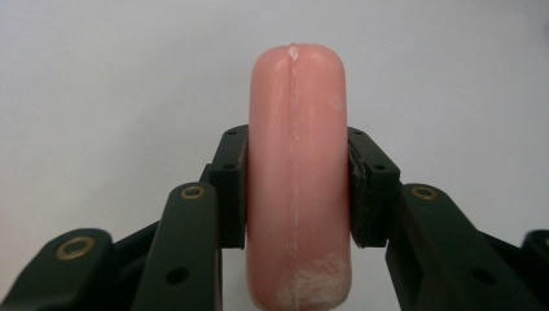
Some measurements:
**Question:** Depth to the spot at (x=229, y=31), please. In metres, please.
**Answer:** Approximately 0.205 metres.

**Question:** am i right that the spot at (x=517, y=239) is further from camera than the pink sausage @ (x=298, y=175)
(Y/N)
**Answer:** Y

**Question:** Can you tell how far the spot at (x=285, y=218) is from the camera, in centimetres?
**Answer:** It's about 7.0 centimetres away.

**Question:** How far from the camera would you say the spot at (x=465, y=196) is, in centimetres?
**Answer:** Estimated at 18.3 centimetres.

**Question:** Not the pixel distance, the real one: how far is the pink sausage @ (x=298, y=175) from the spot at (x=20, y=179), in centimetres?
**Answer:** They're about 18.1 centimetres apart.

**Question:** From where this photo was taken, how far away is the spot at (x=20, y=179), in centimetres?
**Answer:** About 16.4 centimetres from the camera.

